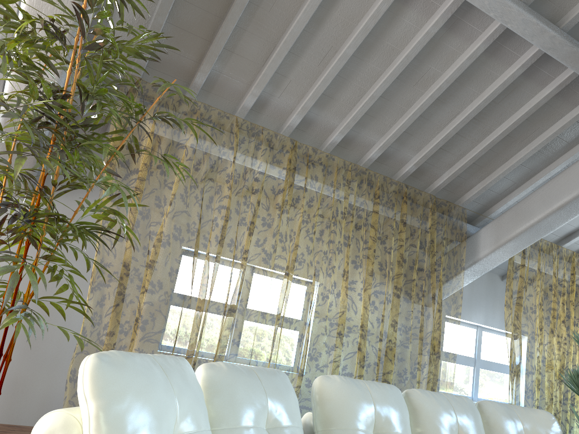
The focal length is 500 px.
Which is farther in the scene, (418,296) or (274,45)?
(418,296)

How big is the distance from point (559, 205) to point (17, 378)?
4.69 m

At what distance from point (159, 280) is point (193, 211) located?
1.47 m

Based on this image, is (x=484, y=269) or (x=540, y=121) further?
(x=484, y=269)

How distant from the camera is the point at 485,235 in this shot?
5.09 m

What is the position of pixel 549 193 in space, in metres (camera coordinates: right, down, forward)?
(2.38, -0.21, 4.59)

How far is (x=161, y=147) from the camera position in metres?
9.77

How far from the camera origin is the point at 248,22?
3.51 metres

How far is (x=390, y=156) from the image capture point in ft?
15.3

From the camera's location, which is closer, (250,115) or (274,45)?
(274,45)

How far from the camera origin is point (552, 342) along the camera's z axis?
48.9 feet

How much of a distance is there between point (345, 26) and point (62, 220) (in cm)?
241

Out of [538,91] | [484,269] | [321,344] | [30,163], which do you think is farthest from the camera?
[321,344]

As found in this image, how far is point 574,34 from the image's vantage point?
375cm

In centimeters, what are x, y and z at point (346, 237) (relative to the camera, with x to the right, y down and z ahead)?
(111, 40, 971)

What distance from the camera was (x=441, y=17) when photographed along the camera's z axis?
3.50m

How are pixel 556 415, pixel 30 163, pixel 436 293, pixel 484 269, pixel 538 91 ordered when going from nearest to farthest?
pixel 30 163, pixel 538 91, pixel 484 269, pixel 436 293, pixel 556 415

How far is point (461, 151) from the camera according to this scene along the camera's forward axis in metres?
4.66

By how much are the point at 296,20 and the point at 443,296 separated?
7811mm

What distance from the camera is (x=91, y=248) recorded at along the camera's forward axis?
4.14 meters

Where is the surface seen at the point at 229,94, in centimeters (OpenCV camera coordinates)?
(-47, -97, 398)

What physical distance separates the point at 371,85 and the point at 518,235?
2115 millimetres

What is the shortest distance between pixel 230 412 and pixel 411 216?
25.7ft
